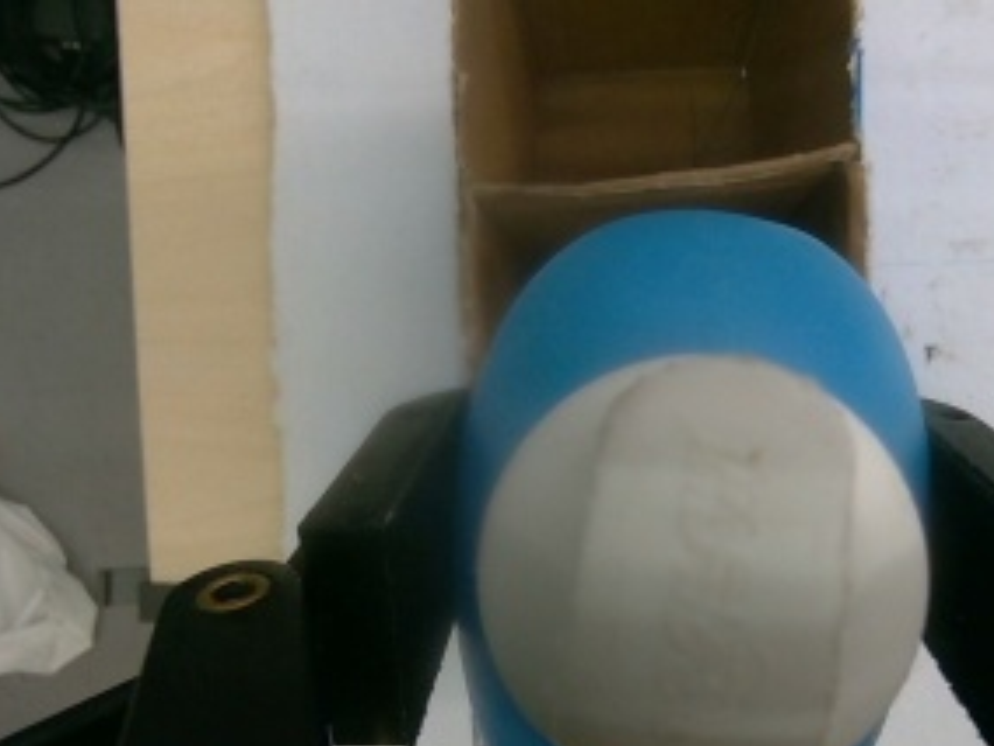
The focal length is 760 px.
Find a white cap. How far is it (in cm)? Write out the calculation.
Location: (705, 555)
Endpoints: (481, 577), (925, 577)
Size in pixels = 925 - 481 = 444 px
Physical size ≈ 4.2 cm
Distance = focal length * physical size / size in pixels = 760 * 4.2 / 444 = 7.2 cm
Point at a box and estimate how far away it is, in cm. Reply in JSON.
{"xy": [642, 103], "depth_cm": 34.3}
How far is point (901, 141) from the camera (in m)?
0.341
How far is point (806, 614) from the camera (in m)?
0.066
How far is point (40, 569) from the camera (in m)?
1.049
